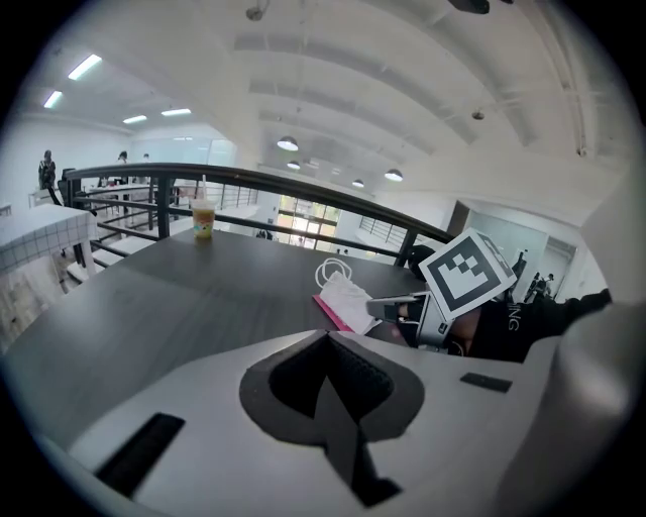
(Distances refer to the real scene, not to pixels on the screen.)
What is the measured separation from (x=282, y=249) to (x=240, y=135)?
534.1 centimetres

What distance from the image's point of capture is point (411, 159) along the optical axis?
4547mm

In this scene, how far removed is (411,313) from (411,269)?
22.87 inches

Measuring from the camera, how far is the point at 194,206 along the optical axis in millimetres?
408

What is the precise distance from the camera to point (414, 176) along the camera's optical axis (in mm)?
4701

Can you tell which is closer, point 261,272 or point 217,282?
point 217,282

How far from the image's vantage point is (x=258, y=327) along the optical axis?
219mm

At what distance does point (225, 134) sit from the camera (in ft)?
9.679

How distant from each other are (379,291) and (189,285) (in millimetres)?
483

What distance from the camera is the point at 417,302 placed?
0.163 metres

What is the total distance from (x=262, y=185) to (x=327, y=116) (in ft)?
16.204

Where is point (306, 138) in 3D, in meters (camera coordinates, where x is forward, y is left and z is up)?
(5.043, 0.742, 4.546)

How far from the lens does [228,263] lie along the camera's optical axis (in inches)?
14.42

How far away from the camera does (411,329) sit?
170 mm

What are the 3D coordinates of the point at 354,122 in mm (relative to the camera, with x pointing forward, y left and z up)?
(3670, -869, 3994)

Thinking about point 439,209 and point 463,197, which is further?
point 439,209

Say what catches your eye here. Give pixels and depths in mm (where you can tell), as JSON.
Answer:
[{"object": "trash", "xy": [347, 296], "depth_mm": 284}, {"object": "dark table", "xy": [171, 294]}, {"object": "pink sheet", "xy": [330, 313], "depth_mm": 292}, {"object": "straw", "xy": [204, 192]}]
